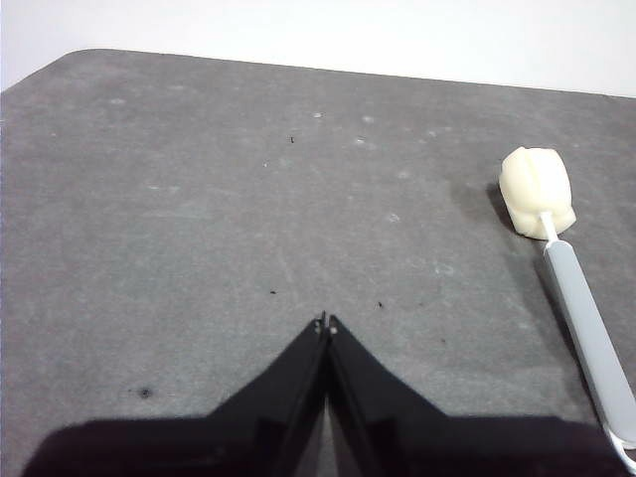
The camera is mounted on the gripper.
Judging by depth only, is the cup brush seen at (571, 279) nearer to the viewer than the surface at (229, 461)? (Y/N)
N
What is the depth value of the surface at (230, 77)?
About 647 mm
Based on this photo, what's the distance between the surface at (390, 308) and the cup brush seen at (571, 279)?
About 129 mm
